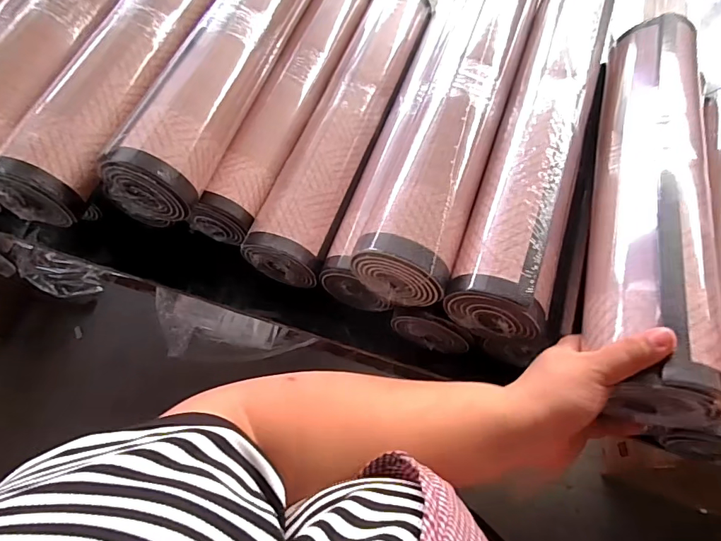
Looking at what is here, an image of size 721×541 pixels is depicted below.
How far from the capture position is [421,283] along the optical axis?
0.401 meters

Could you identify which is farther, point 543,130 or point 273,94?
point 273,94

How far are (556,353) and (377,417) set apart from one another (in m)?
0.154

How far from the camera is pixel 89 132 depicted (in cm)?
44.2

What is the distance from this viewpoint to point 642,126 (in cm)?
47.3

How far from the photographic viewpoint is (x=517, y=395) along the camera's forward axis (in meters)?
0.321

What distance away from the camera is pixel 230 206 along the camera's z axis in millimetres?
505

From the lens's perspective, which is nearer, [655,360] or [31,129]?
[655,360]

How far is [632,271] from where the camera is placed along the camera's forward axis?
15.08 inches

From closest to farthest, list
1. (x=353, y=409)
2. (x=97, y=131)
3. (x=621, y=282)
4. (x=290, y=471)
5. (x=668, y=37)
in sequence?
(x=290, y=471) → (x=353, y=409) → (x=621, y=282) → (x=97, y=131) → (x=668, y=37)

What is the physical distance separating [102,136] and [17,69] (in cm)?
12.9

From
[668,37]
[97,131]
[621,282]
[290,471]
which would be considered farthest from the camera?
[668,37]

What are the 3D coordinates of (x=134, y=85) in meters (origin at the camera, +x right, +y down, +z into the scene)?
(-0.245, -0.200, 0.474)

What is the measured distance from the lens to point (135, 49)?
48.6 centimetres

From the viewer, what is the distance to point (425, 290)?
41.0 centimetres

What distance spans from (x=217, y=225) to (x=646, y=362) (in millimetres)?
435

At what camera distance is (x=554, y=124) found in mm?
460

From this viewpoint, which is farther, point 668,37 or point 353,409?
point 668,37

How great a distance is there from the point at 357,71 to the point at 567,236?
340 mm

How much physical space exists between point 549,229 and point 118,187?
0.413 meters

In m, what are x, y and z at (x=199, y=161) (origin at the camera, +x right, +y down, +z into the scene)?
(-0.167, -0.113, 0.456)

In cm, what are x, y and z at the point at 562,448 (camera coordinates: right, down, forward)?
(14.8, 13.0, 33.1)

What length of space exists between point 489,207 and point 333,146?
0.685 ft
